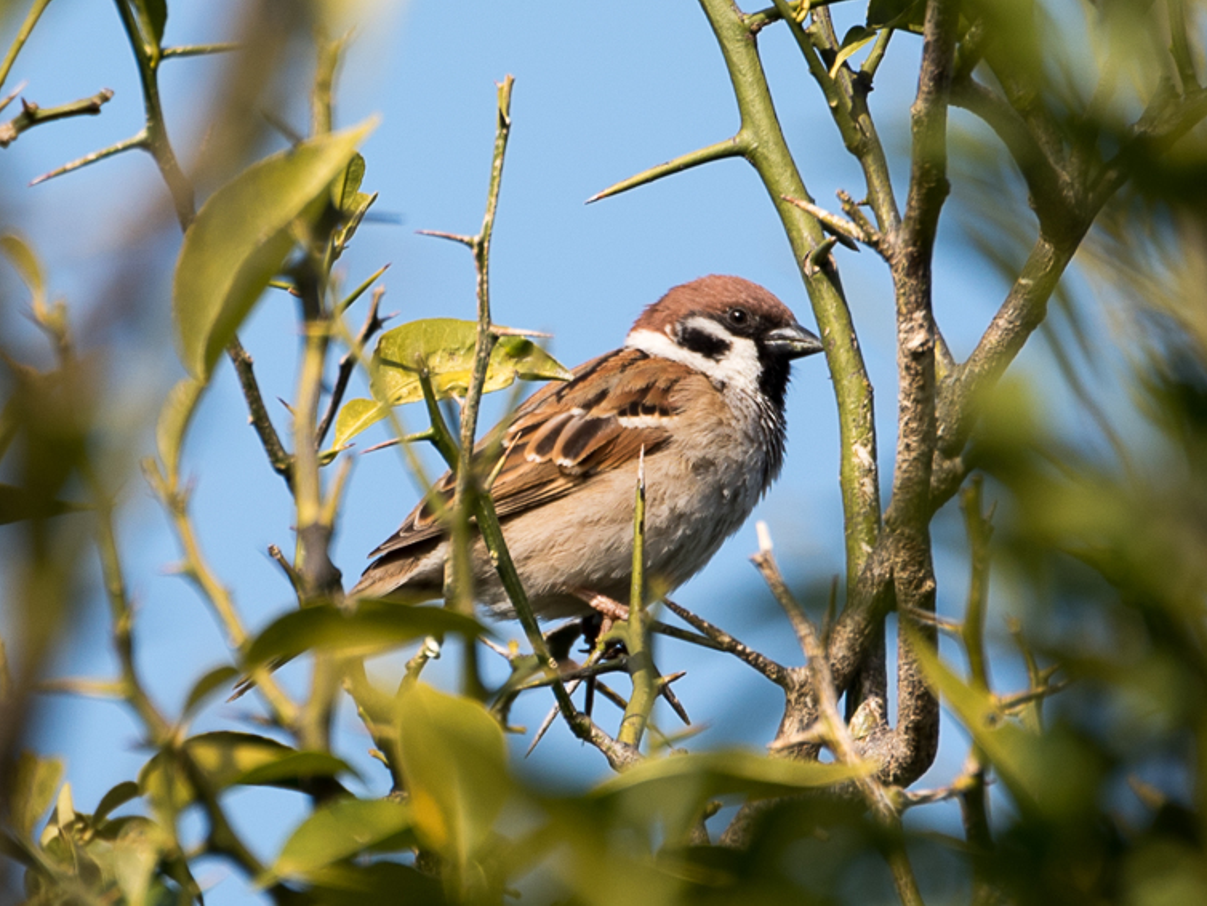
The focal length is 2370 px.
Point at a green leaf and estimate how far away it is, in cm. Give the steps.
Location: (709, 780)
Endpoints: (591, 793), (850, 770)
Span in pixels = sqrt((850 - 591)^2 + (793 - 770)^2) = 260 px
Physical span ≈ 4.4 cm
Distance = focal length * physical span / span in pixels = 2370 * 4.4 / 260 = 40.1 cm
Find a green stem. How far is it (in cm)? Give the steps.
Location: (639, 636)
Endpoints: (639, 745), (642, 452)
Span in pixels = sqrt((642 - 639)^2 + (745 - 452)^2) = 293 px
Physical span ≈ 6.3 cm
Distance = focal length * physical span / span in pixels = 2370 * 6.3 / 293 = 51.0 cm
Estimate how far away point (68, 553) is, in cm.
39.2
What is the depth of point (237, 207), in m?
0.417
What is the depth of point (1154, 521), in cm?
39.5
